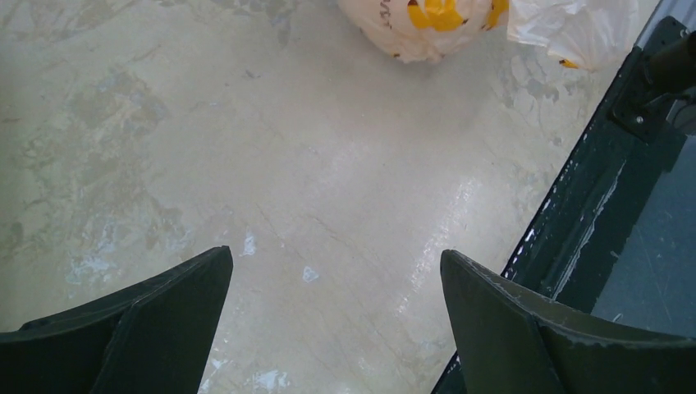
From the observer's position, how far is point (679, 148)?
1.550 ft

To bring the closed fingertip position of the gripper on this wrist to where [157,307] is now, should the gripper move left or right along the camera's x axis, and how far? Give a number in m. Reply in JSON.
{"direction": "left", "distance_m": 0.043}

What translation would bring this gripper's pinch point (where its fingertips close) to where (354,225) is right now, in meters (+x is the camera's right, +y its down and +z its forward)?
(0.009, 0.004, 0.242)

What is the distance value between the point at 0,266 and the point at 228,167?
225 millimetres

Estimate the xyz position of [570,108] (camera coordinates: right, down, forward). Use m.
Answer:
(0.288, -0.121, 0.464)

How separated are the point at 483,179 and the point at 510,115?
0.314ft

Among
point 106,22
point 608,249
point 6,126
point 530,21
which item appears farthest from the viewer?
point 608,249

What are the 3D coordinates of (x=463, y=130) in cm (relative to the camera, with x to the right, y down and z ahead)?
(13.5, -8.5, 43.2)

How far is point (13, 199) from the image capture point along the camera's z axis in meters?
0.338

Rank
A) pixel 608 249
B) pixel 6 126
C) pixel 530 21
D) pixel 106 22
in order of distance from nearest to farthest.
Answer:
1. pixel 530 21
2. pixel 6 126
3. pixel 106 22
4. pixel 608 249

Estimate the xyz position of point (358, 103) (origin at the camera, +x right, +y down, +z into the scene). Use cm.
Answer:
(0.5, -11.4, 41.5)

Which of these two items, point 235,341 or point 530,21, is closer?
point 530,21

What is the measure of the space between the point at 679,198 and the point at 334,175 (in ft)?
1.492

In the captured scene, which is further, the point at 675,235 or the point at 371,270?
the point at 675,235

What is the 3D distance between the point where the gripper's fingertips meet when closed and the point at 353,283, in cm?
24.0

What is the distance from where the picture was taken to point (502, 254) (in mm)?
413

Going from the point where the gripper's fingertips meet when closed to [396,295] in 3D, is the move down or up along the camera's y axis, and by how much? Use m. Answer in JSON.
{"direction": "down", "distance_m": 0.079}

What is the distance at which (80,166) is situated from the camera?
0.353 m

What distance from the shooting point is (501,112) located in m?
0.446

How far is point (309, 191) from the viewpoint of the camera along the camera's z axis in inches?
15.26

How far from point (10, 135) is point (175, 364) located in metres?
0.396

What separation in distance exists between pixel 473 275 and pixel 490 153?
35.6cm

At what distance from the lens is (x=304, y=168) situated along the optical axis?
1.283 ft

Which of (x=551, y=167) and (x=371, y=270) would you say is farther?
(x=551, y=167)

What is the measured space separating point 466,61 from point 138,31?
38.9cm

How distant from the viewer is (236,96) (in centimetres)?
39.2

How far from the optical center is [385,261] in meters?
0.389
